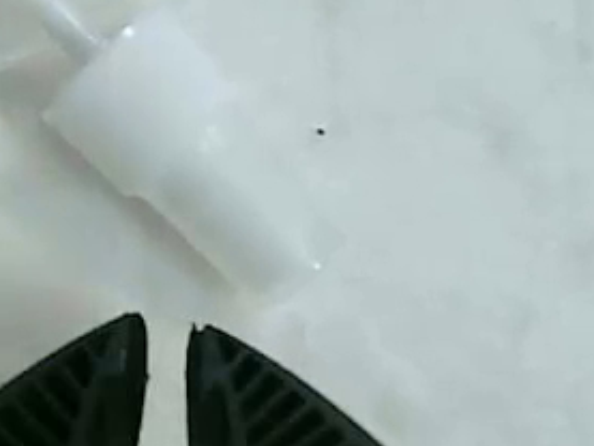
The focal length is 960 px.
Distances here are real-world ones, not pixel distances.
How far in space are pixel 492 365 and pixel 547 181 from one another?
3.4cm

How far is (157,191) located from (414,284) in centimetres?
4.7

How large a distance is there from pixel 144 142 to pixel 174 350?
3.3 cm

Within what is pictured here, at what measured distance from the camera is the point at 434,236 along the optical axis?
162 mm

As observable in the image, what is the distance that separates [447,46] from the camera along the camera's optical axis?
0.167 m

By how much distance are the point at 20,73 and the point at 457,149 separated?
2.86 inches

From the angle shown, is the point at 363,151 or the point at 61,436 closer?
the point at 61,436

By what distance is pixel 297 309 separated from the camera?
152mm

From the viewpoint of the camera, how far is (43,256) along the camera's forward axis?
0.142m

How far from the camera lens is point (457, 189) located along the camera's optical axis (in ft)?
0.540

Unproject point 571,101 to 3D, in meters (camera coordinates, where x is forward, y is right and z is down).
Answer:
(0.175, 0.048, -0.021)

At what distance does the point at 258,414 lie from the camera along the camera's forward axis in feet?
0.366

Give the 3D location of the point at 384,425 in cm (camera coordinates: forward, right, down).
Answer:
(15.7, 1.4, 3.3)

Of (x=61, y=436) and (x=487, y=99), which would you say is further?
(x=487, y=99)

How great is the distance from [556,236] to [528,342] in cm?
1.9

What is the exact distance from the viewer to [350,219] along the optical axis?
156mm

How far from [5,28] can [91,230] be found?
0.033 meters

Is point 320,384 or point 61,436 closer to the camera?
point 61,436

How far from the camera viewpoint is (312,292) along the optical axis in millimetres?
153

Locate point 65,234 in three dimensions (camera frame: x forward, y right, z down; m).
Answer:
(0.143, -0.035, 0.002)

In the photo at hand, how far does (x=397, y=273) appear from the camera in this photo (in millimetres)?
159
